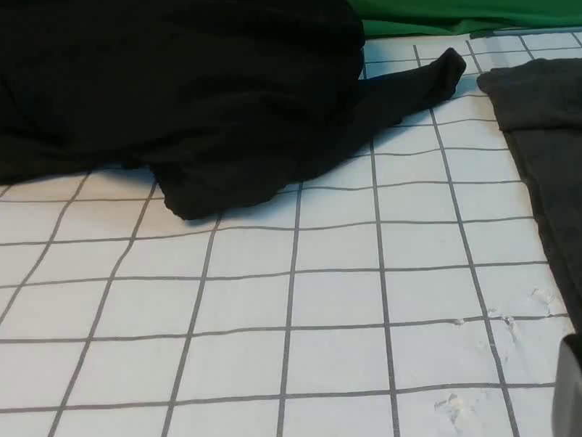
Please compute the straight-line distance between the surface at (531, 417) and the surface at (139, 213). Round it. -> 25 centimetres
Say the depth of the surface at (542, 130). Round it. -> 44 centimetres
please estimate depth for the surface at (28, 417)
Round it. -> 29 centimetres
